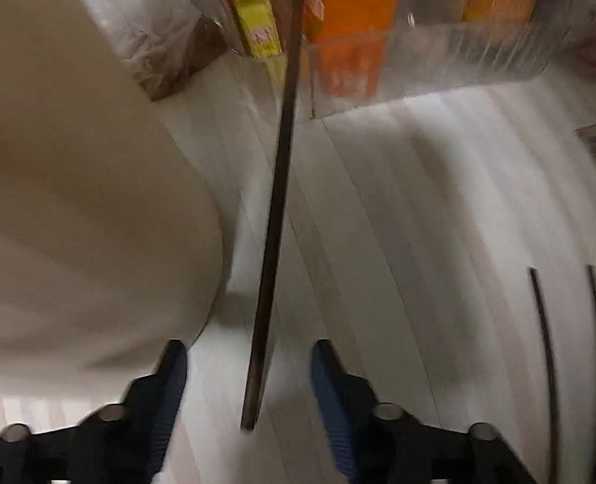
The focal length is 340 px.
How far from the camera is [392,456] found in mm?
63

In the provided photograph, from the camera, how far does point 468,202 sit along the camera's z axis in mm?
202

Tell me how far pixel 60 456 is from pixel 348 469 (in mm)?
71

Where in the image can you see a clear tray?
[427,62]

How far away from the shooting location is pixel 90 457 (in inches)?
1.93

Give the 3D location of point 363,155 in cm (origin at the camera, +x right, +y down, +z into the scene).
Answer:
(4.5, -5.8, 21.8)

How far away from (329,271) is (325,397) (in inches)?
4.12

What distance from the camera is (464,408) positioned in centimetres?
16.2

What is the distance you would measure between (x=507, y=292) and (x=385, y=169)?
0.113 meters

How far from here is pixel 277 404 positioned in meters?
0.170

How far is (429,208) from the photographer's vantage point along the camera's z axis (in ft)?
0.666

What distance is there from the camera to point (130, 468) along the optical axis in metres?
0.054

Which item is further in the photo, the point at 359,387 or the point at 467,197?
the point at 467,197

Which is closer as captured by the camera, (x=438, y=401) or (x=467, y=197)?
(x=438, y=401)

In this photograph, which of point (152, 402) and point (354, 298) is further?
point (354, 298)

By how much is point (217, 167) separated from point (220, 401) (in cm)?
15.2

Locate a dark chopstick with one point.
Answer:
(278, 194)

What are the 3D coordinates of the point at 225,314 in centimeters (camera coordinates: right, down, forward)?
(-4.2, 4.2, 18.9)

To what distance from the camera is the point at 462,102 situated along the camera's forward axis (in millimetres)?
227
